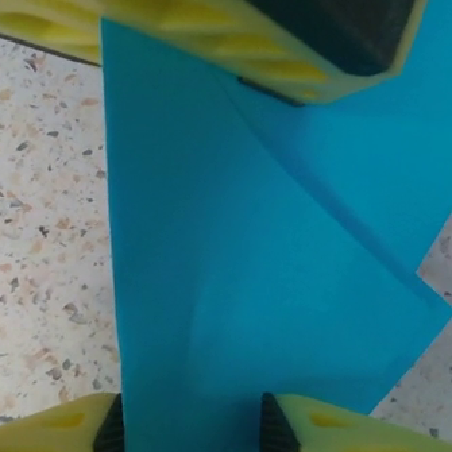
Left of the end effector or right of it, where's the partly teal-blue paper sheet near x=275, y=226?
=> Right.
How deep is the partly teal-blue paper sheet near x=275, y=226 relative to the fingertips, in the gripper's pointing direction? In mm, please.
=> 31 millimetres.
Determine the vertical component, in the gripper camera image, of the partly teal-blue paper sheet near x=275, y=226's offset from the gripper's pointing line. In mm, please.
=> Up 23 millimetres.
